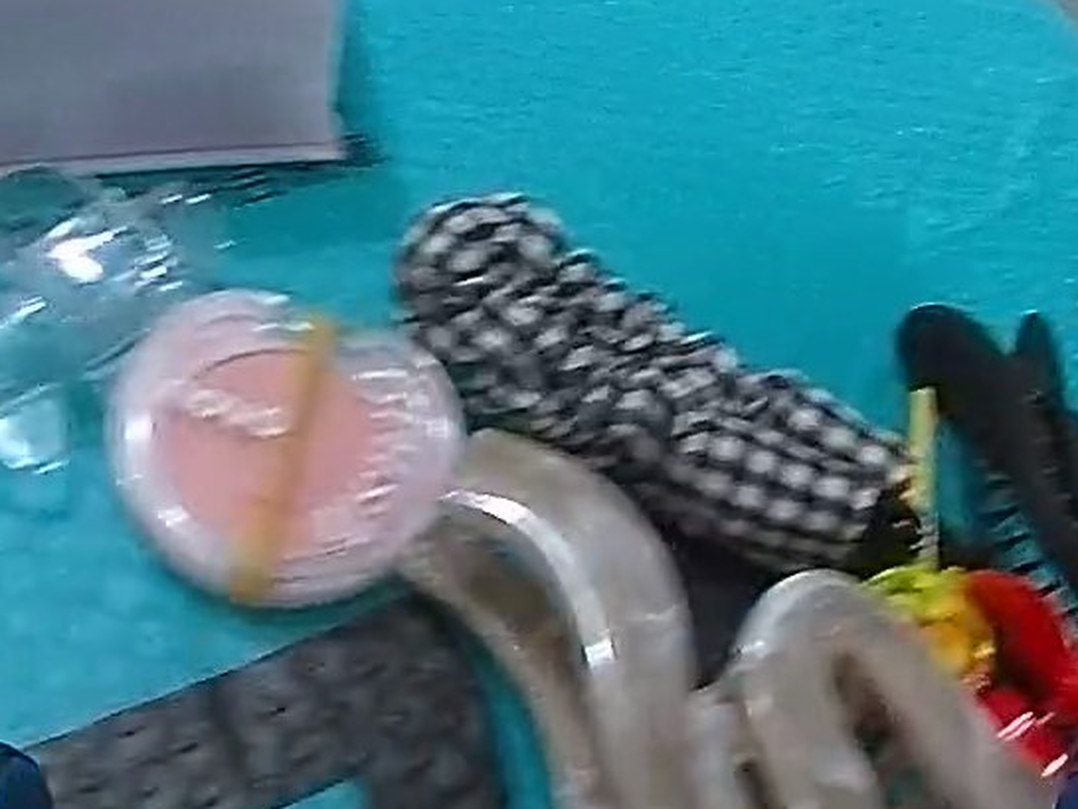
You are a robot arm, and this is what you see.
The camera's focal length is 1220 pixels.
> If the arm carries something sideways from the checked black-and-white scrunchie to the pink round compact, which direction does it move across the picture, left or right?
left
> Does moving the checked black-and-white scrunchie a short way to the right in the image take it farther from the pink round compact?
yes
